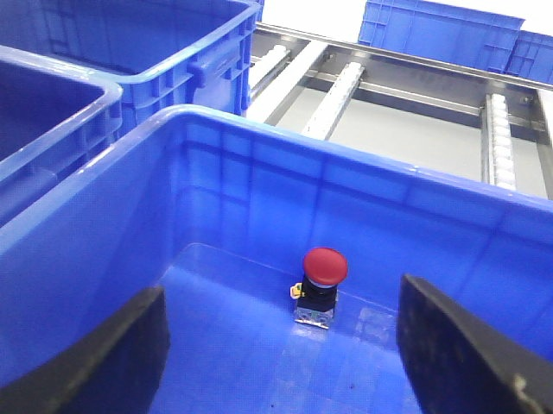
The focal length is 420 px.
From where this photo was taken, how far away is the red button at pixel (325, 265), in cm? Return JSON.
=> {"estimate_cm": 34.7}
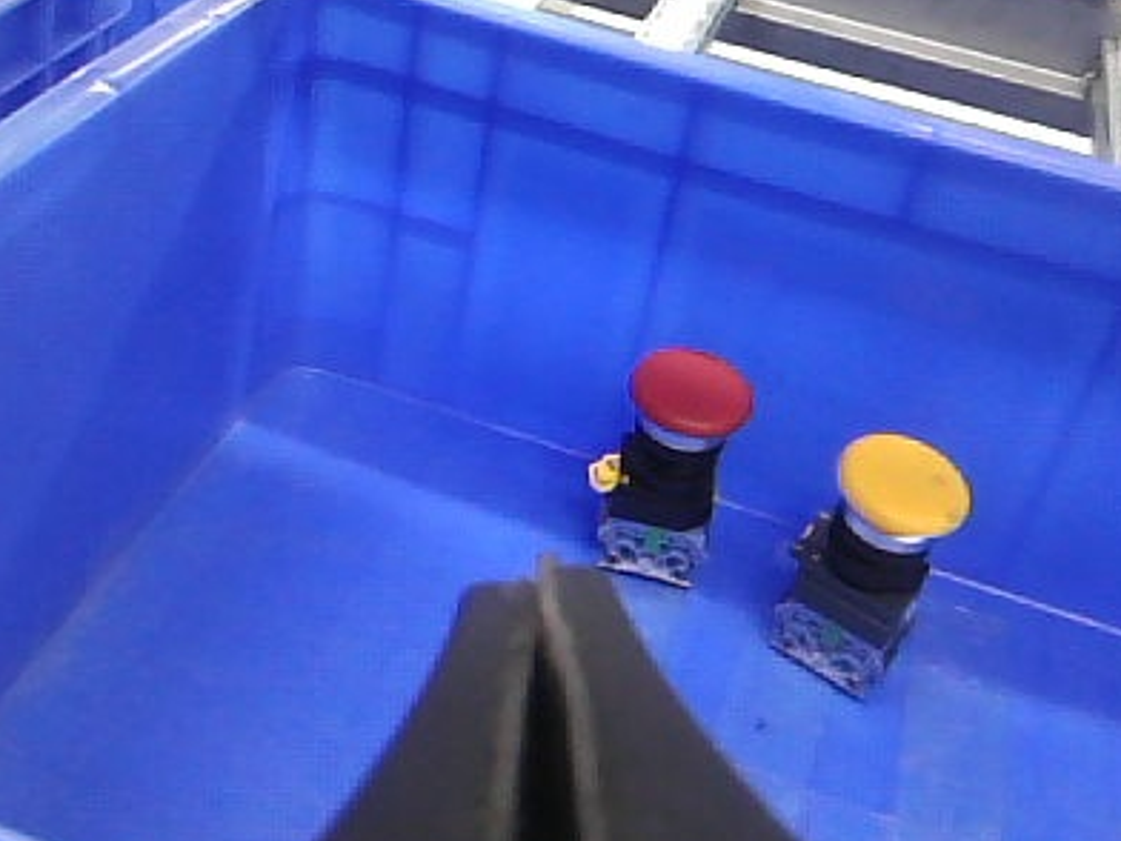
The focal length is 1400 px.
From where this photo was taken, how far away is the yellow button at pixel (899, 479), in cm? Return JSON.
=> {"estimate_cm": 40.0}
